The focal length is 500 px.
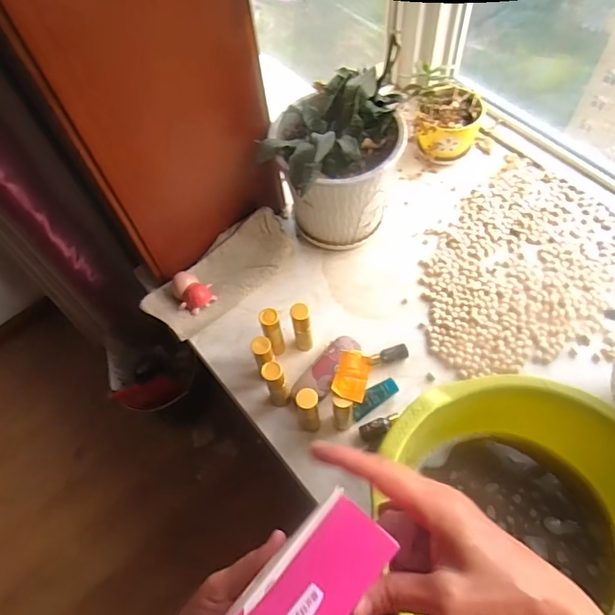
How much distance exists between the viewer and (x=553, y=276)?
961 millimetres

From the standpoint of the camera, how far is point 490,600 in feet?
0.934

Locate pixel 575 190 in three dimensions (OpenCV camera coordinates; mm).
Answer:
(568, -249, 1055)

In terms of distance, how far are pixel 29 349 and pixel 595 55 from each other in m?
1.780

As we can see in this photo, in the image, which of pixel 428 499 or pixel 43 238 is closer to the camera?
pixel 428 499

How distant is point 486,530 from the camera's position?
311 millimetres

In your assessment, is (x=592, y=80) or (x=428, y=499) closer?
(x=428, y=499)

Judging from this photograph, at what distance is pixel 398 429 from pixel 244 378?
335 mm

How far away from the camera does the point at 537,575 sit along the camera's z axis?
0.300 m

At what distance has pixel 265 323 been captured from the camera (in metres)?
0.819

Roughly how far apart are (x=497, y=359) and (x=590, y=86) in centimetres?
76.2

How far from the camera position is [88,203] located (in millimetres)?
1196

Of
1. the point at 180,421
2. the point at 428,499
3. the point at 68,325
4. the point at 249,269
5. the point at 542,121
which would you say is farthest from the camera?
the point at 68,325

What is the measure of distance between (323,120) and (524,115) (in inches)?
28.55

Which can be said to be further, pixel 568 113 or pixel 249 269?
pixel 568 113

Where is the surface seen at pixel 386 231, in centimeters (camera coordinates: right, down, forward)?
(16.7, -15.9, 104.7)

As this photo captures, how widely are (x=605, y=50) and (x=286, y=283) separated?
2.964 feet

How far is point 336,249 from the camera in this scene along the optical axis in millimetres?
1035

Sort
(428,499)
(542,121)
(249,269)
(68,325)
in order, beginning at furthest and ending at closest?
(68,325), (542,121), (249,269), (428,499)

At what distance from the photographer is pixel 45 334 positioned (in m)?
1.610

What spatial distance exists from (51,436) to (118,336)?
54.7 centimetres

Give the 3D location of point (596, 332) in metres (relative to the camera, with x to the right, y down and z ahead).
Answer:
(0.520, 0.044, 0.894)

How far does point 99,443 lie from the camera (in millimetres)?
1540
